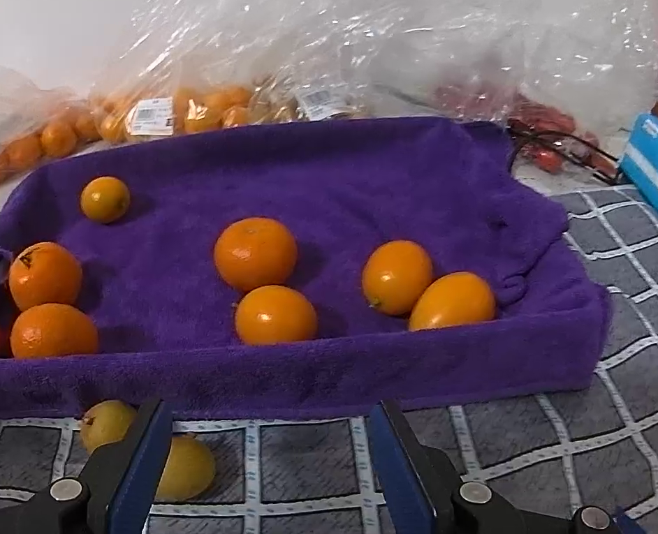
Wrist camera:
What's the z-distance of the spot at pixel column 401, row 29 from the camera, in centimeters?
30.3 cm
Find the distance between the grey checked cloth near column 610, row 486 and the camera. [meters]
0.131 m
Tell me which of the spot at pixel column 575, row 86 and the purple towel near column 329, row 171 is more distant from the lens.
The spot at pixel column 575, row 86
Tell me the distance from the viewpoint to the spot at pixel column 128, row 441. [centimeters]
8.3 cm
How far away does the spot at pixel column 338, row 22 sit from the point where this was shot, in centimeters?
32.7 cm
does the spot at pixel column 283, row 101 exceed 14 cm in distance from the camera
Yes
